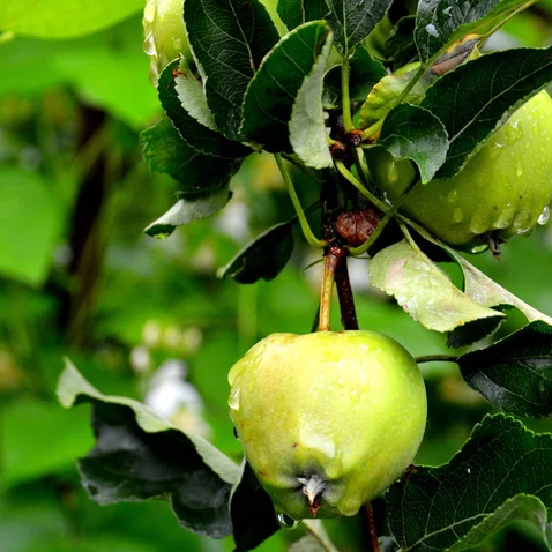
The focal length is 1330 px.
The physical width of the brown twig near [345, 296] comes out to 4 millimetres.
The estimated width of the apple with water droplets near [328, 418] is 49 millimetres.
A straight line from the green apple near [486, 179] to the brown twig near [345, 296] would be 52 millimetres long.
